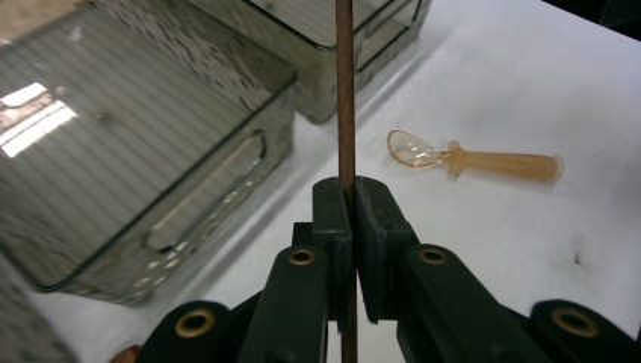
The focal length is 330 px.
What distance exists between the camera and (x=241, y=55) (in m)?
0.207

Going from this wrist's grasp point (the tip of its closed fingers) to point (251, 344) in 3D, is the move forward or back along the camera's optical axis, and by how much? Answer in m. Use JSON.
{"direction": "back", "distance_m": 0.067}

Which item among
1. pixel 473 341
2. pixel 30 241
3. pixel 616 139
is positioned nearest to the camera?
pixel 473 341

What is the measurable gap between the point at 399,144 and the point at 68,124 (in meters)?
0.253

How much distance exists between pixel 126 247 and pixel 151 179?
0.096 m

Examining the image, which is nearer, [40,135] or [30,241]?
[30,241]

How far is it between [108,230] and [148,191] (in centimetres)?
3.5

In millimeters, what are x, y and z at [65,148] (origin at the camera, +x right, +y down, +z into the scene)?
(-184, -23, 236)

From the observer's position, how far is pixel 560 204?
0.790 ft

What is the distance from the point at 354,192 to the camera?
9.2 centimetres

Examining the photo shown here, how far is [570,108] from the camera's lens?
0.932ft

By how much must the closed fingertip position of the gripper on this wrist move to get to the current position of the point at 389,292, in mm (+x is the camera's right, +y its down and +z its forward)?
(5, 18, -41)

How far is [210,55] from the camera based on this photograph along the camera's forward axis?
235mm

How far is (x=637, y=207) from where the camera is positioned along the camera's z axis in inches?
9.59

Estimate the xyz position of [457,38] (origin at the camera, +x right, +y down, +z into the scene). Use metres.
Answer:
(0.134, -0.138, 0.316)

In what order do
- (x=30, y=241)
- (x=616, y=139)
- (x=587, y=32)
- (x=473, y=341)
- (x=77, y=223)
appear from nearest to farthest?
(x=473, y=341) → (x=30, y=241) → (x=77, y=223) → (x=616, y=139) → (x=587, y=32)

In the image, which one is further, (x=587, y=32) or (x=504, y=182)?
(x=587, y=32)

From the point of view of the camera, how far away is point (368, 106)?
27.2cm

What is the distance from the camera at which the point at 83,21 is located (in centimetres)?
29.6

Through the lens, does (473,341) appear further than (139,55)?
No

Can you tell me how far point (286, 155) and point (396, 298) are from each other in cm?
18.0

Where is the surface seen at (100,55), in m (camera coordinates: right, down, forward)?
(-0.188, -0.108, 0.279)

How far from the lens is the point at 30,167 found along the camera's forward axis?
8.95 inches

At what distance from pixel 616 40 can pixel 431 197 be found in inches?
10.99

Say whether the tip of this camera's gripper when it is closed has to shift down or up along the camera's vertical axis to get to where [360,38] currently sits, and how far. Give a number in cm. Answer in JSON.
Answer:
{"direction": "up", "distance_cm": 9.8}

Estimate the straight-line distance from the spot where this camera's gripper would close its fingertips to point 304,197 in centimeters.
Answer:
12.1

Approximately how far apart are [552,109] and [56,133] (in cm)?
40.1
